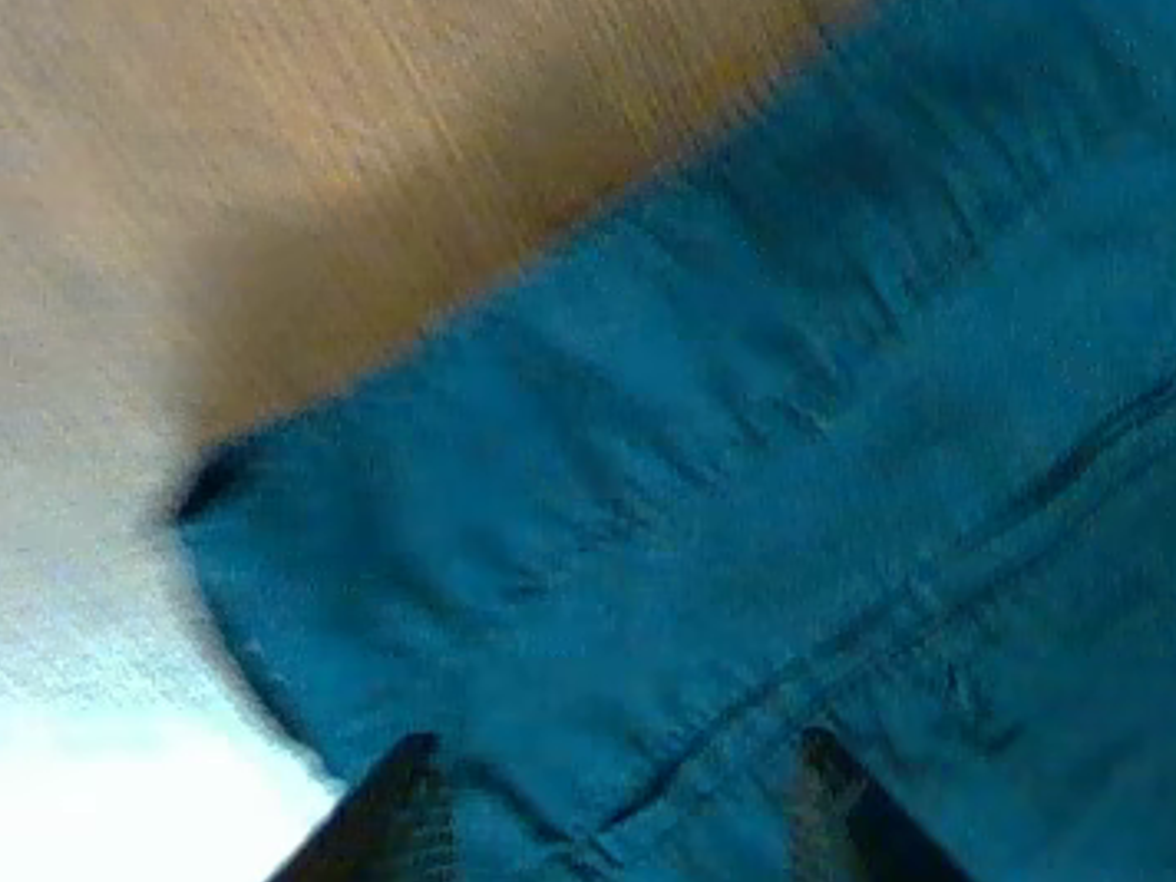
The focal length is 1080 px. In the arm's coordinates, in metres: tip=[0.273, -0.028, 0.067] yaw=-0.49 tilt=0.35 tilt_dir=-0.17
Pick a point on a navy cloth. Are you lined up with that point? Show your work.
Navy cloth: pixel (1062, 437)
Spot straight below the gripper: (452, 455)
Error right in the image ≈ 0.114 m
Error up in the image ≈ -0.008 m
Image right, in the arm's axes = (cos(yaw), sin(yaw)) = (cos(-0.49), sin(-0.49)) = (0.882, -0.471)
Image up, in the arm's axes = (-sin(yaw), cos(yaw)) = (0.471, 0.882)
Move = error right × image right + error up × image up = 0.114 × (0.882, -0.471) + (-0.008) × (0.471, 0.882) = (0.097, -0.061) m
Goal = tip + move = (0.273, -0.028) + (0.097, -0.061) = (0.370, -0.089) m
Distance to move = √(0.097² + (-0.061)²) = 0.115 m
Lined up (within 0.02 m)? 0.115 ≥ 0.02, so no
